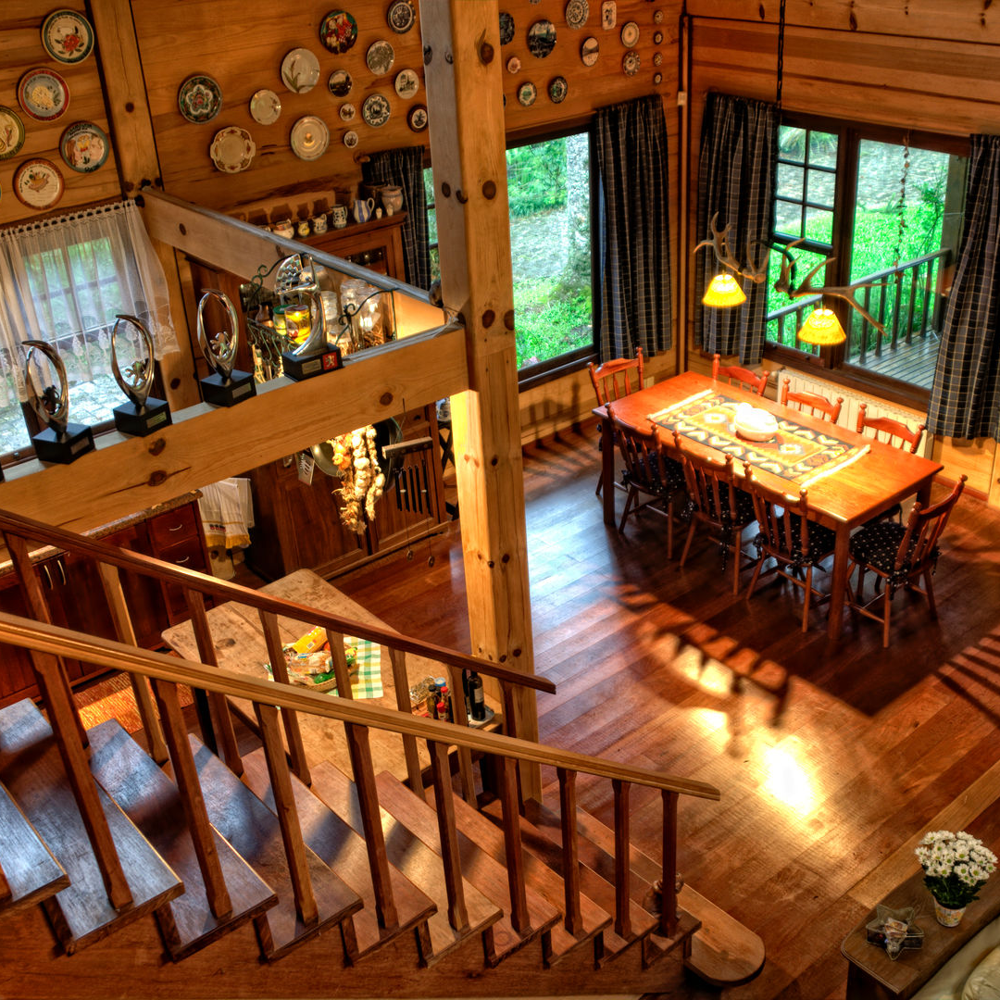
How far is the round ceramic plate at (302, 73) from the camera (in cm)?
603.1
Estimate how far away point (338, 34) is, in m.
6.125
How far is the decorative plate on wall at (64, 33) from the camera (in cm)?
512.9
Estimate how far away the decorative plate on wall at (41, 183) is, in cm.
525.4
